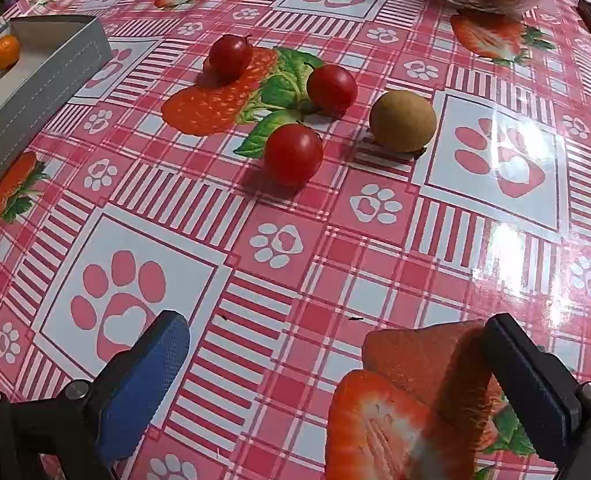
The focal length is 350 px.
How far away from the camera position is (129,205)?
14.2cm

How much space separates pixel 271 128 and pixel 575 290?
0.148 meters

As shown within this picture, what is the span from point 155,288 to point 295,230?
0.057m

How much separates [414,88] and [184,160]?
117 millimetres

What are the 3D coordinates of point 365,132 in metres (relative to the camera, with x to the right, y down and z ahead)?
(0.030, -0.047, 0.149)

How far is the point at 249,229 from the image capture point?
0.132m

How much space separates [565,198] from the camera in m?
0.124

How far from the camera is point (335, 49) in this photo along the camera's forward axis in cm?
17.9

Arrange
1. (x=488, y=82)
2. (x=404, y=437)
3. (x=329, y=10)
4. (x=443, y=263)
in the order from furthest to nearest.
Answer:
1. (x=329, y=10)
2. (x=488, y=82)
3. (x=443, y=263)
4. (x=404, y=437)

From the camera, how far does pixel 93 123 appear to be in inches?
6.67

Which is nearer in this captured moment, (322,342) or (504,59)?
(322,342)

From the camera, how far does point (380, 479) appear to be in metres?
0.089

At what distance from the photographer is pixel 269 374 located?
10.8 centimetres

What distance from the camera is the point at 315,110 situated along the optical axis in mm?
156

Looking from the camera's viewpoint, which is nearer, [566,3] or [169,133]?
[169,133]

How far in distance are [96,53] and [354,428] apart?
0.253 m

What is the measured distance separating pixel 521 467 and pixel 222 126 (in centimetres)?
18.5

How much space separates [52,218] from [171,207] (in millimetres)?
68

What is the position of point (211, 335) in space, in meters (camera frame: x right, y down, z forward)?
(-0.029, 0.032, 0.115)

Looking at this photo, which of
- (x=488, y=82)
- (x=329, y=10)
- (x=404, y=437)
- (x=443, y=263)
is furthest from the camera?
(x=329, y=10)

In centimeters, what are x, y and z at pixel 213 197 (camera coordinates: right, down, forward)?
(-3.3, -1.7, 14.0)

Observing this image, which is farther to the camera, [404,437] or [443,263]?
[443,263]

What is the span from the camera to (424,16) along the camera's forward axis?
0.194 m
